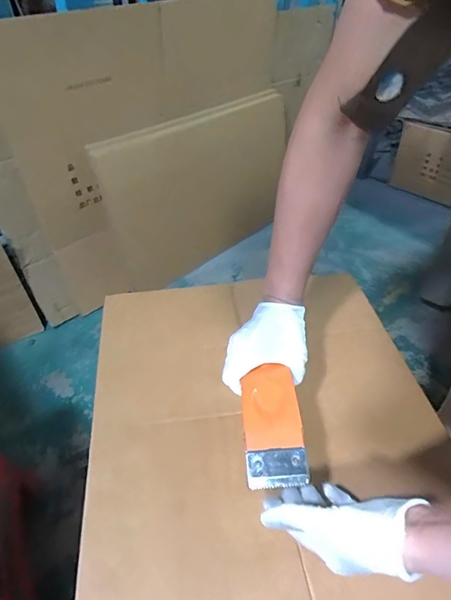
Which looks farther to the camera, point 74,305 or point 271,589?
point 74,305

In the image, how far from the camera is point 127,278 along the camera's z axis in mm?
1339

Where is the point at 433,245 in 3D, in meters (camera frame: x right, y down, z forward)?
(0.801, -0.210, 1.493)

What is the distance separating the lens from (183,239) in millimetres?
1470

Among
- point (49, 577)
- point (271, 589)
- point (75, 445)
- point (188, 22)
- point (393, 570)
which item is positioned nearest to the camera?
point (393, 570)

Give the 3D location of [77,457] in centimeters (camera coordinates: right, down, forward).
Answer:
(-33.0, 35.1, 86.4)

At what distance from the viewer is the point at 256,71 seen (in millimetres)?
1261

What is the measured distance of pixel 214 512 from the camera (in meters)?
0.431

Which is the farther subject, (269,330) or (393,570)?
(269,330)

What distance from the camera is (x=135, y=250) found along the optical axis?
1.323m

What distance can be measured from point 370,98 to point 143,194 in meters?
1.102

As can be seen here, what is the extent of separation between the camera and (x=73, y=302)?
1192 millimetres

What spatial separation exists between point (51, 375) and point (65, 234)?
39.7cm

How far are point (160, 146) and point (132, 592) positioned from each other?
3.606 ft

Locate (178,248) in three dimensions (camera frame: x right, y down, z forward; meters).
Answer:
(-0.177, -0.196, 1.474)

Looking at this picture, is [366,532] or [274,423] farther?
[274,423]

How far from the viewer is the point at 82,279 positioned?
1181 mm

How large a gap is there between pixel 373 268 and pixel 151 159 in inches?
33.28

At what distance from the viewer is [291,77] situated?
4.418 ft

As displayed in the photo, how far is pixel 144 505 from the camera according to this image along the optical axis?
428 millimetres

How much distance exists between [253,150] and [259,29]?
1.225ft

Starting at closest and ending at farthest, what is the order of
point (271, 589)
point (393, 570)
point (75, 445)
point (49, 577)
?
point (393, 570), point (271, 589), point (49, 577), point (75, 445)

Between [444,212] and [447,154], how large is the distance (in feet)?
1.286
